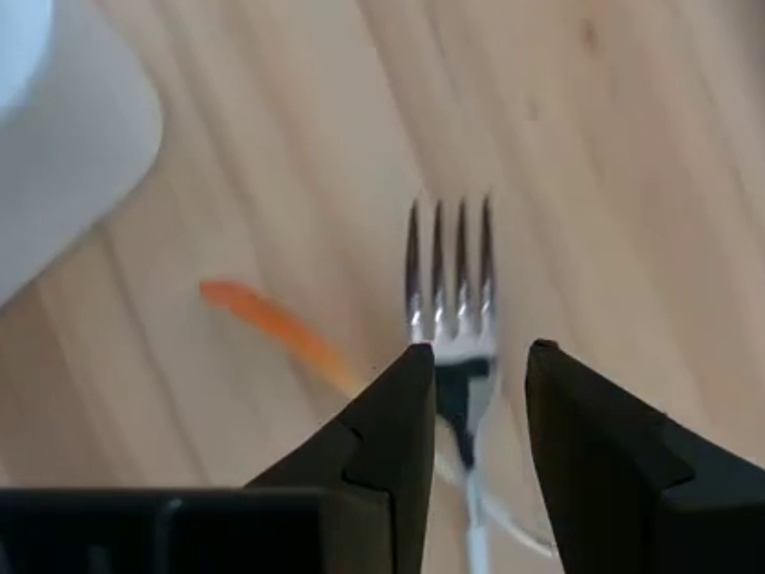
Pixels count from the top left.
**Question:** Working rightmost-first in the camera view, which should be grasped before the other, the orange handle seen at (274,326) or the silver-headed fork seen at (453,328)?
(1) the orange handle
(2) the silver-headed fork
**Answer:** (2) the silver-headed fork

**Question:** Which way, left or right, would I slide the gripper in a photo edit to move it toward the orange handle seen at (274,326)?
(1) right
(2) left
**Answer:** (2) left

